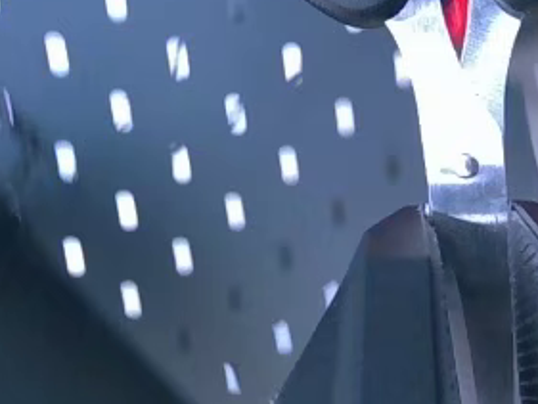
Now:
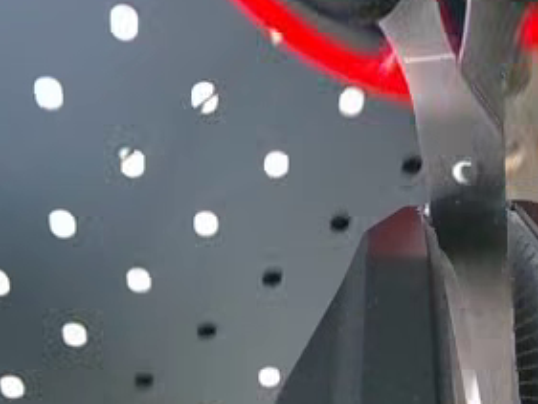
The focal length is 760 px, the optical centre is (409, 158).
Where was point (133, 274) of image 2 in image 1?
[231, 203]
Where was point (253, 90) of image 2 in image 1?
[328, 56]
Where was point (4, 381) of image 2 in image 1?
[127, 295]
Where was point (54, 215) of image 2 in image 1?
[176, 160]
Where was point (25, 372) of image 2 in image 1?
[143, 291]
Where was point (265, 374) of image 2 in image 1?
[331, 295]
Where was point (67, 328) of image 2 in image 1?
[178, 254]
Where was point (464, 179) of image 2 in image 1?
moved
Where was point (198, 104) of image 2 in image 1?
[287, 70]
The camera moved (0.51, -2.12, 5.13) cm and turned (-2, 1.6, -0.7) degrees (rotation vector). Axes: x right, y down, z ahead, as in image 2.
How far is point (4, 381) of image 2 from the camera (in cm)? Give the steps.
Match in image 1: (127, 295)
Lens distortion: small
Without the rotation = (127, 295) rotated by (2, -1.6, 0.7) degrees = (103, 266)
Shift in y = 266 - 381 = -115 px
Pixels from centre = 266 - 158 = 108 px
Depth = (focal length × move down - pixels from centre × move ahead) / shift = (760 × (-2.12) - 108 × 5.13) / (-115) = (-1611.2 - 554.04) / (-115) = -2165.24 / (-115) = 18.8 cm
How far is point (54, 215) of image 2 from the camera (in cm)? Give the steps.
Match in image 1: (176, 160)
Lens distortion: small
Without the rotation = (176, 160) rotated by (2, -1.6, 0.7) degrees = (153, 130)
Shift in x = 153 - 54 = 99 px
Pixels from centre = 153 - 409 = -256 px
Depth = (focal length × move right - pixels from centre × move ahead) / shift = (760 × 0.51 - (-256) × 5.13) / 99 = (387.6 - (-1313.28)) / 99 = 1700.88 / 99 = 17.2 cm
